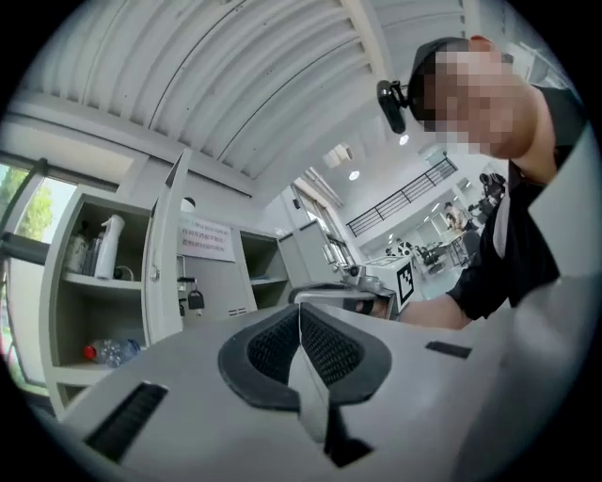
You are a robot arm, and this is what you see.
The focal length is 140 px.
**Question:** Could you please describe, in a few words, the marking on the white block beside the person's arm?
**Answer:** A black-and-white square fiducial-style marker

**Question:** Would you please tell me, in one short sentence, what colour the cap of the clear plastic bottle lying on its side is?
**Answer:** The bottle's cap is red.

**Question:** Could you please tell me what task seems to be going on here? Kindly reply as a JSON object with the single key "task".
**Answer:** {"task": "using a hand-held gripper near an open storage cabinet"}

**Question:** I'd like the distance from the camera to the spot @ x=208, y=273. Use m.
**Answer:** approximately 0.38 m

